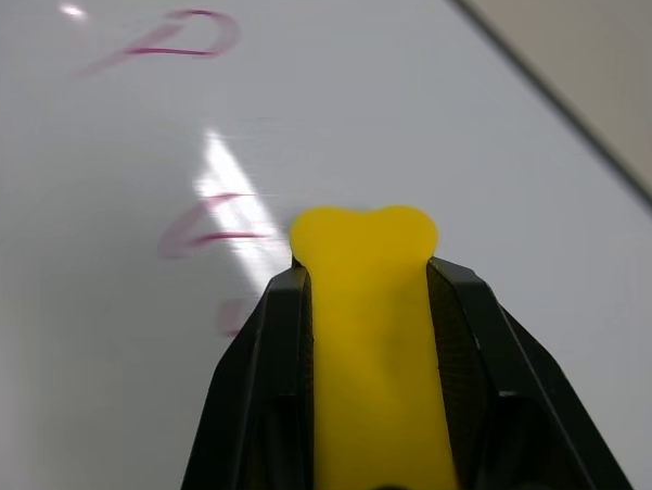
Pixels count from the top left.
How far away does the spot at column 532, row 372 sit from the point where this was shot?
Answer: ~2.5 in
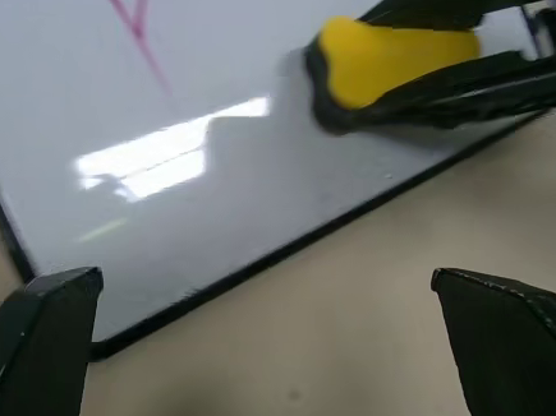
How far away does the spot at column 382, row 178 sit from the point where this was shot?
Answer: ~8.5 in
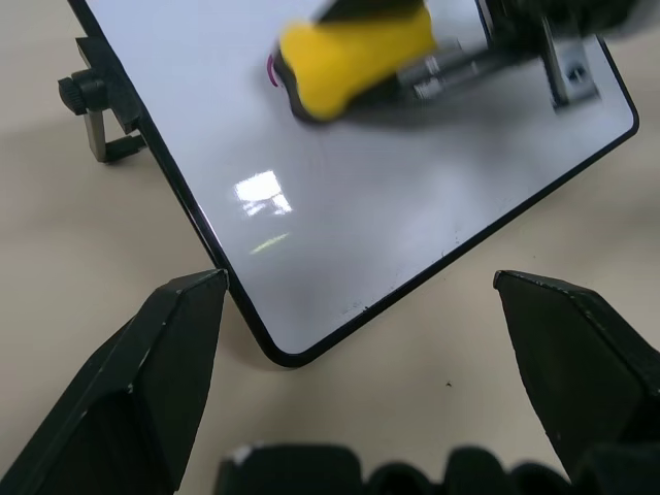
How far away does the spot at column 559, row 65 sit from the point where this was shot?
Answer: ~6.2 in
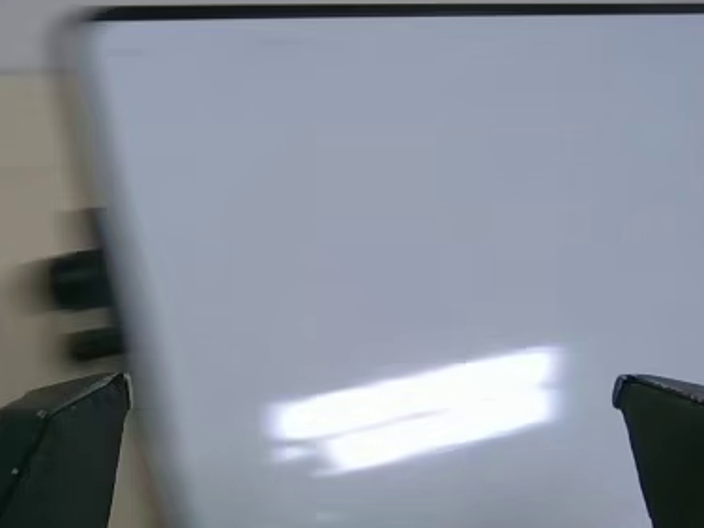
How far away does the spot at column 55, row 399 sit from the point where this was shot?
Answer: ~3.2 in
